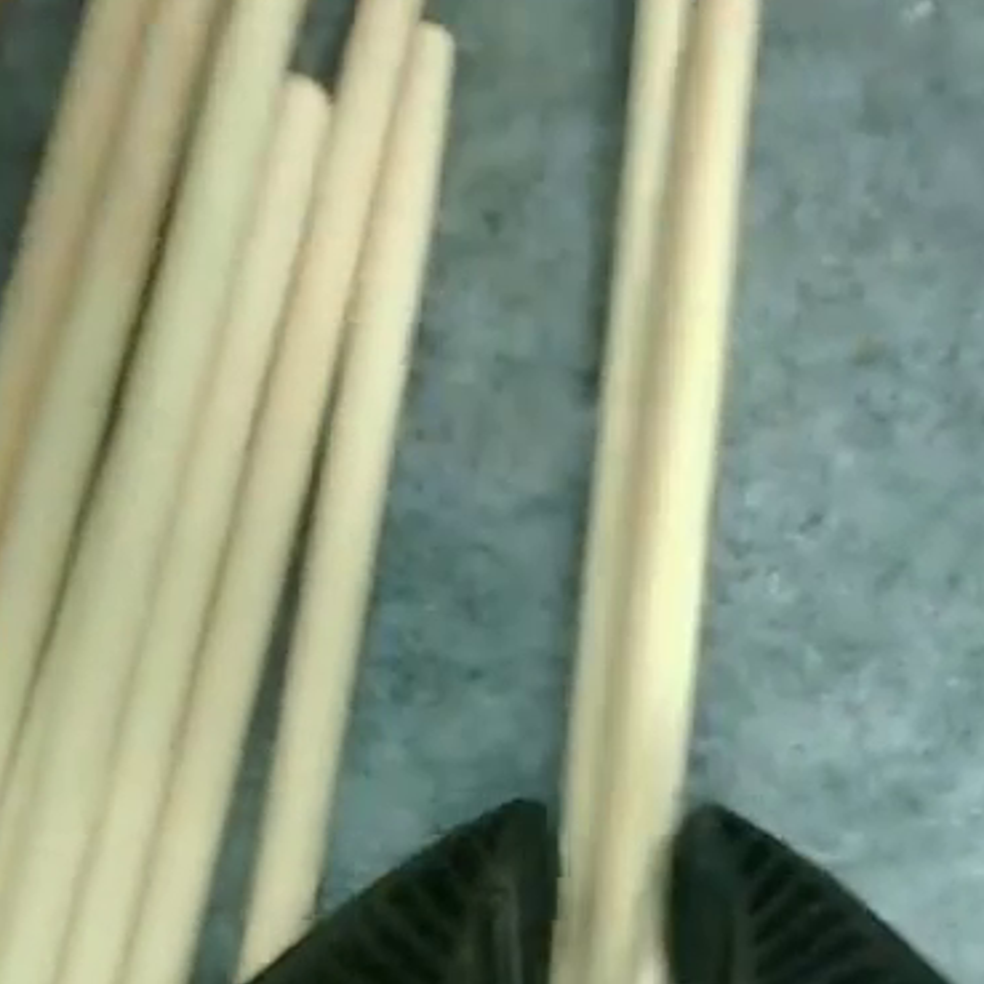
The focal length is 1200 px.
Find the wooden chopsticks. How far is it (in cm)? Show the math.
Pixel: (652, 382)
Opposite edges: (579, 615), (698, 626)
Size in the image = sqrt((698 - 579)**2 + (626 - 615)**2) = 120 px
Physical size ~ 1.2 cm
Depth = focal length * physical size / size in the image = 1200 * 1.2 / 120 = 12.0 cm
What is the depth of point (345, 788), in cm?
11.8
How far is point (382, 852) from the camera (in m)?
0.119
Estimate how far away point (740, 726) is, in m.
0.120
